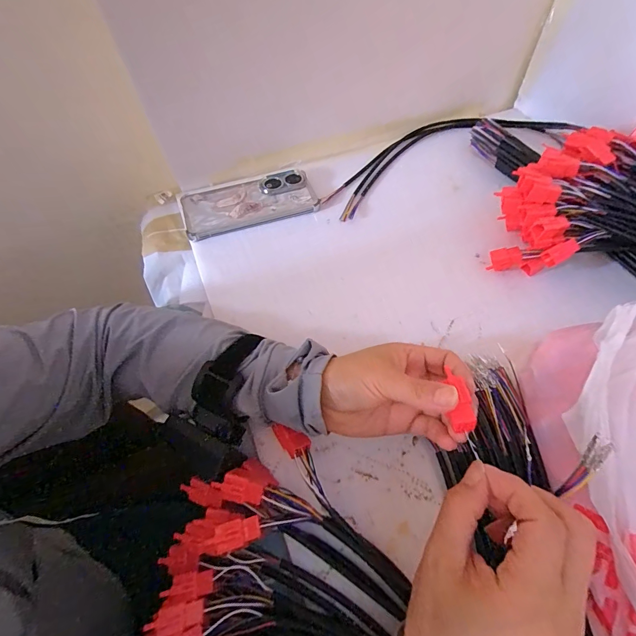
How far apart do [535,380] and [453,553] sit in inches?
6.38

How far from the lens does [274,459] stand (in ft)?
1.022

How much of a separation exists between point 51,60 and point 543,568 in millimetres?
531

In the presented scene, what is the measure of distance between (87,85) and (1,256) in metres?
0.315

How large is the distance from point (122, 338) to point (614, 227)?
0.488 meters

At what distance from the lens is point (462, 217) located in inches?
17.91

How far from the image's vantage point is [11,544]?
331mm

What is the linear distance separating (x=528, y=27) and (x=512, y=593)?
0.629 metres

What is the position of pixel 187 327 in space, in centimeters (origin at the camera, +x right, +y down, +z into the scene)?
(-11.3, 0.7, 32.0)

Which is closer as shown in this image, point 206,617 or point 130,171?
point 206,617

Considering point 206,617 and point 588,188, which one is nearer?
point 206,617

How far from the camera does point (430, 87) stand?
480 millimetres

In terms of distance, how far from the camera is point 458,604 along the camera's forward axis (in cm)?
18.3

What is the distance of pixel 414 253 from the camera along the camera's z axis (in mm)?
428

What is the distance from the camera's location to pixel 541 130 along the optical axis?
50.9 cm

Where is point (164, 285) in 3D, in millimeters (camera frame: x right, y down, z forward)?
(-174, -39, 415)

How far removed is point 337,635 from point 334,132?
545 mm

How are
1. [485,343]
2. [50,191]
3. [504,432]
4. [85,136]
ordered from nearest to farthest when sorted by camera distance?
[504,432], [485,343], [85,136], [50,191]

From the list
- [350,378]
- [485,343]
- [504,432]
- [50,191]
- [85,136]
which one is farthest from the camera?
[50,191]

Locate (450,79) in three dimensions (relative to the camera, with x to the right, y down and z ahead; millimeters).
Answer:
(188, -340, 477)

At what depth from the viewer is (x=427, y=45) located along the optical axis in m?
0.419

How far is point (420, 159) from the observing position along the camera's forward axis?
0.498 meters
